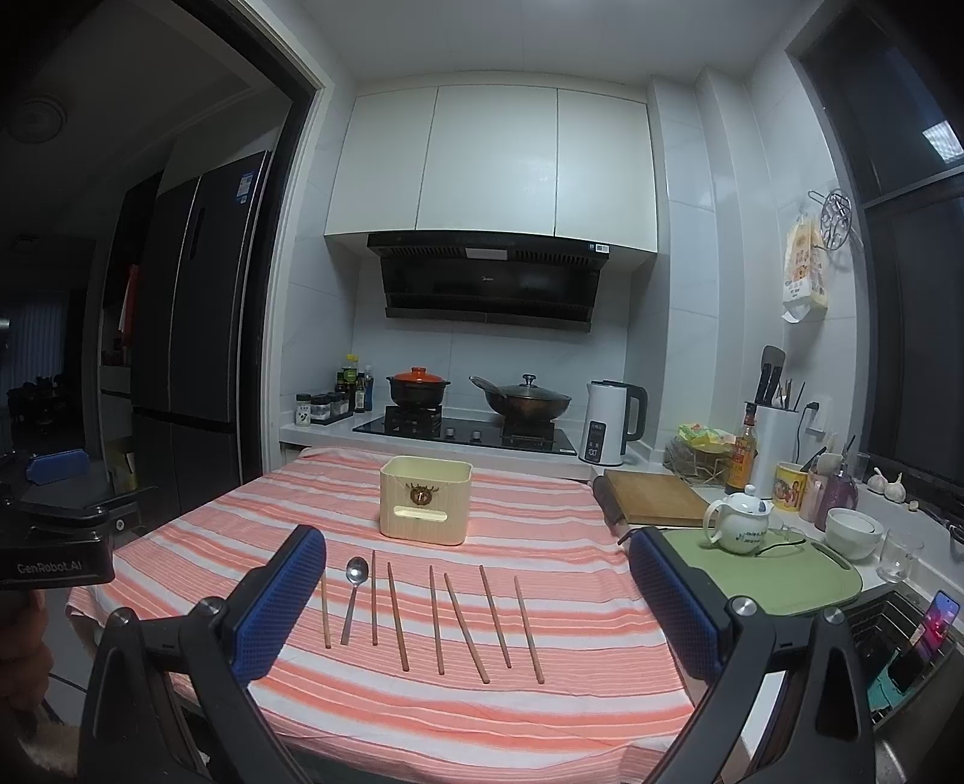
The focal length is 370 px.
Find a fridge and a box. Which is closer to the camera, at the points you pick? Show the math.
Fridge: pixel (192, 273), depth ≈ 110.0 cm
Box: pixel (426, 494), depth ≈ 64.0 cm
Compare the depths: 64.0 < 110.0
Closer to the camera: box
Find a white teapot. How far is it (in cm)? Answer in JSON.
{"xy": [741, 526], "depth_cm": 46.1}
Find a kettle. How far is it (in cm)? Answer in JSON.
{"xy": [607, 431], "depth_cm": 104.8}
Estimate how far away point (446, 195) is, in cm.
118.2
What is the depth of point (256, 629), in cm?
6.7
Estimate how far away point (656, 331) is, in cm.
118.0
